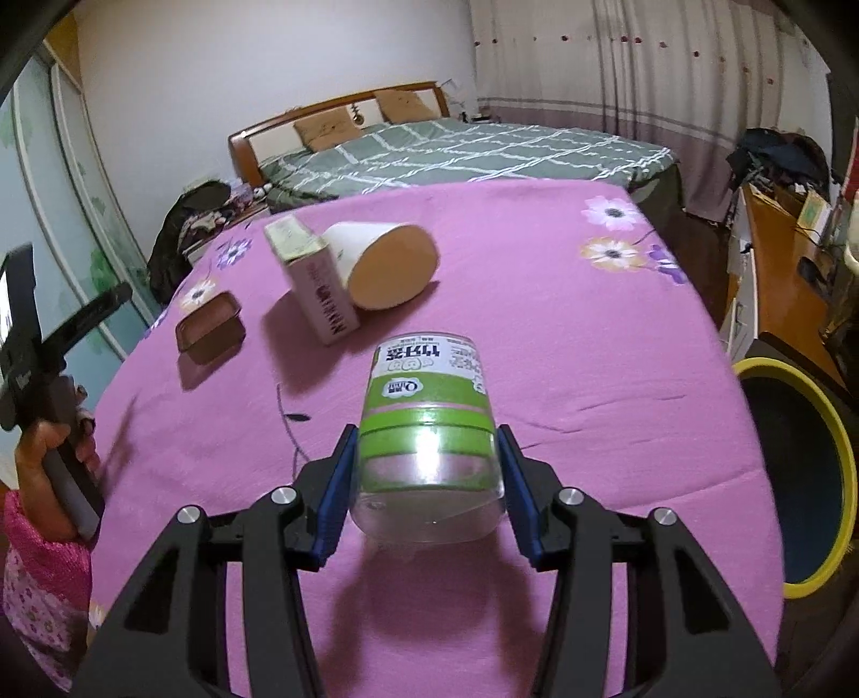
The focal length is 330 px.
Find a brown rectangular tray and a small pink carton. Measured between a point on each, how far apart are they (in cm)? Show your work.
Brown rectangular tray: pixel (211, 329), depth ≈ 24.4 cm
Small pink carton: pixel (314, 282), depth ≈ 20.5 cm
Offset in the image plane ≈ 11.8 cm
Depth offset = 24.4 - 20.5 = 3.9 cm
Straight-line distance = √(offset in the image plane² + depth offset²) = √(11.8² + 3.9²) = 12.4 cm
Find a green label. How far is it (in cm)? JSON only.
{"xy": [427, 424], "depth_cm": 9.7}
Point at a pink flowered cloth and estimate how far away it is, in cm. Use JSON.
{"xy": [564, 333], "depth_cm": 20.5}
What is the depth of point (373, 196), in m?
0.410
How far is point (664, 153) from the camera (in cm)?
124.8
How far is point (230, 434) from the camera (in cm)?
19.1
